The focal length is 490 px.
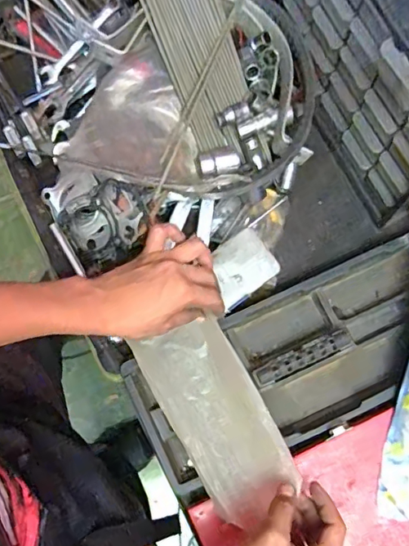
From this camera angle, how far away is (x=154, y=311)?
46.9 cm

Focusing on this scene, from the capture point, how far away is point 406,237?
0.594 metres

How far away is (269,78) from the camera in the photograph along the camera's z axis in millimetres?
621

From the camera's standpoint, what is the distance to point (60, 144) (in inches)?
24.64

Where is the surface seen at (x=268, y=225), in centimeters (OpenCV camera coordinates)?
(7.7, -5.6, 62.4)

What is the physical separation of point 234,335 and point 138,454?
0.780 meters

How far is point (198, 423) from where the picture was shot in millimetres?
510

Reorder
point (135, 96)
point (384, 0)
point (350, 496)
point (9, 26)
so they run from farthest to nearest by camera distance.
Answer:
point (9, 26), point (135, 96), point (350, 496), point (384, 0)

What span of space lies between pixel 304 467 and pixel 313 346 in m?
0.132

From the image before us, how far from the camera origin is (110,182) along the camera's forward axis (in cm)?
59.3

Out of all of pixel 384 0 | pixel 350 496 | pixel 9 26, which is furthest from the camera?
pixel 9 26

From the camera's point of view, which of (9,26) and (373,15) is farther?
(9,26)

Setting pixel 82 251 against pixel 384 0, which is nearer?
pixel 384 0

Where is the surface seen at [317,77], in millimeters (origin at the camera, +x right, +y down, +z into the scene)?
(131, -227, 611)

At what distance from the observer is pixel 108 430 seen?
124.7 cm

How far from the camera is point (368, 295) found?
60.5cm

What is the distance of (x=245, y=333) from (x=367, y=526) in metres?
0.248

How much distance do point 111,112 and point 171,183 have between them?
0.118m

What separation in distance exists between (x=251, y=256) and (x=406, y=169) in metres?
0.184

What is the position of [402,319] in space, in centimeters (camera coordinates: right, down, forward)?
(23.3, 5.9, 59.1)

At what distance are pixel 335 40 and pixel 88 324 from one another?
394 millimetres

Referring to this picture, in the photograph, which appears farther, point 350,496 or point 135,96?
point 135,96

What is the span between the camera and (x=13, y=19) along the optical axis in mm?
650
